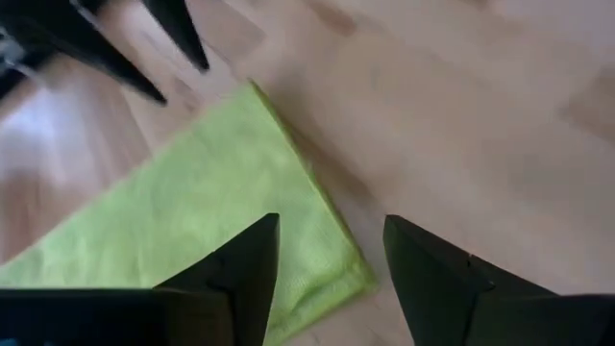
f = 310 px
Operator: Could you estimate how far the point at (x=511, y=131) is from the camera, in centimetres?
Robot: ~13.9 cm
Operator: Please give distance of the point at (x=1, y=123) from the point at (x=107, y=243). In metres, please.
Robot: ~0.293 m
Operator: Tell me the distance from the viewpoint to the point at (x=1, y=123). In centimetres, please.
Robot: ~36.6 cm
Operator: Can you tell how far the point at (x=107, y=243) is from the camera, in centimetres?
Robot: ~21.4 cm
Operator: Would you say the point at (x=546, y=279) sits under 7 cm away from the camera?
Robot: nope
